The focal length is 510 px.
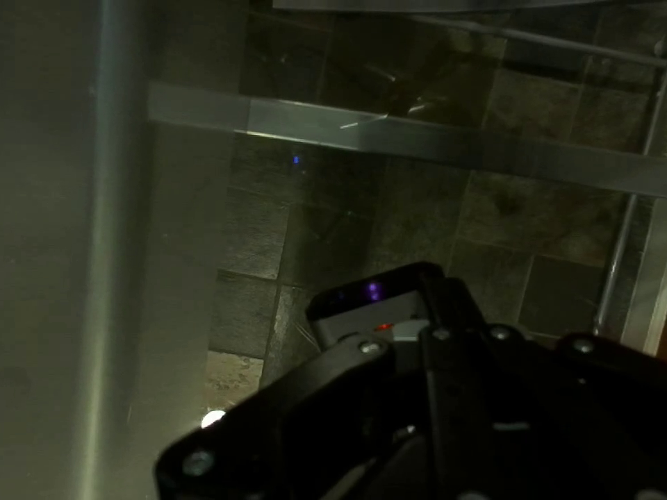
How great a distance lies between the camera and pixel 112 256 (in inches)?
8.49

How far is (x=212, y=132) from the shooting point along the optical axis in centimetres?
19.9

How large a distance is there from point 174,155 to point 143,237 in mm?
38

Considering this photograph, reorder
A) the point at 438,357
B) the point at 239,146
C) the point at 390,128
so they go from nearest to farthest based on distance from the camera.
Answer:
the point at 438,357 < the point at 390,128 < the point at 239,146

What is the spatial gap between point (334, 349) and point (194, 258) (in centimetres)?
11.6

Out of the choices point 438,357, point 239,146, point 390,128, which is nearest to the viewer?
point 438,357

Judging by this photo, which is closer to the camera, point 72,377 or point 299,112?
point 299,112

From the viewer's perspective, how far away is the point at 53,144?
0.660 ft

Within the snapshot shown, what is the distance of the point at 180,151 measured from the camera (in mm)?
204

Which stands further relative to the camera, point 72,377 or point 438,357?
point 72,377

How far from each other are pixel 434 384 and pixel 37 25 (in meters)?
0.192

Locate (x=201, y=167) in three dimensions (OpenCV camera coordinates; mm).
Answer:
(-52, -33, 205)

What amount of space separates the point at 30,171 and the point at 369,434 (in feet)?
0.547

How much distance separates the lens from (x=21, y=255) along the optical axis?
208 mm

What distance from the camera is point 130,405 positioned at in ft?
0.765

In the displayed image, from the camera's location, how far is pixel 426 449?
8.4 cm

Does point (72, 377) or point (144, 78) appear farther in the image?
point (72, 377)

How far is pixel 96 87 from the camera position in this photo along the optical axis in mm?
198

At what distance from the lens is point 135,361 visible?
22.9 centimetres

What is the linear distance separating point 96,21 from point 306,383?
164mm

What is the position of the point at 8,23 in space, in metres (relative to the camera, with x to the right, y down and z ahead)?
(-0.118, -0.082, 0.190)

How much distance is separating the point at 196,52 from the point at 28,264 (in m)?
0.108

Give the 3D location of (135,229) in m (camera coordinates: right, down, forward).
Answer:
(-0.082, -0.008, 0.215)
